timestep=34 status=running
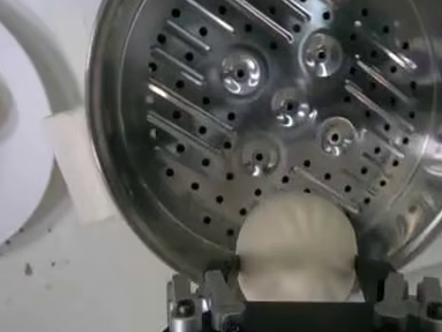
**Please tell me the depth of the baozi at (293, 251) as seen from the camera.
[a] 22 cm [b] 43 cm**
a

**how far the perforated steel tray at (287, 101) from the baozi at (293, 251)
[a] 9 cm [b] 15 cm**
b

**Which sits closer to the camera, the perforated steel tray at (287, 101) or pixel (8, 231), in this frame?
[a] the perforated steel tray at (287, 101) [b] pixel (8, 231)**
a

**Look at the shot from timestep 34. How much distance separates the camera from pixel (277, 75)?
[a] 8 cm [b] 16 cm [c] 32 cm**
c

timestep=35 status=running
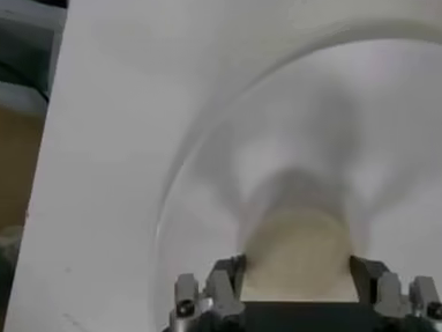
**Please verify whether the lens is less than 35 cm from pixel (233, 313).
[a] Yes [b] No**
a

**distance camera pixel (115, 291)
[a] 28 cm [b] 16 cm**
a

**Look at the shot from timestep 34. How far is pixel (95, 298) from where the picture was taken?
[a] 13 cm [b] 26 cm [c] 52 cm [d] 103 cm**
c

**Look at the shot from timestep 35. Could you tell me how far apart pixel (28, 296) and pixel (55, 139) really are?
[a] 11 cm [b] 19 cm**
a

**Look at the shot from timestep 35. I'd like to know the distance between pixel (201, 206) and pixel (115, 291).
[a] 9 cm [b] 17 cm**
a

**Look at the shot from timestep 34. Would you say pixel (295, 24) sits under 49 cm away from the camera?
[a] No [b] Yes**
b

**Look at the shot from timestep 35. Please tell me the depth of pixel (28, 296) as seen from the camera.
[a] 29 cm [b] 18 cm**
a

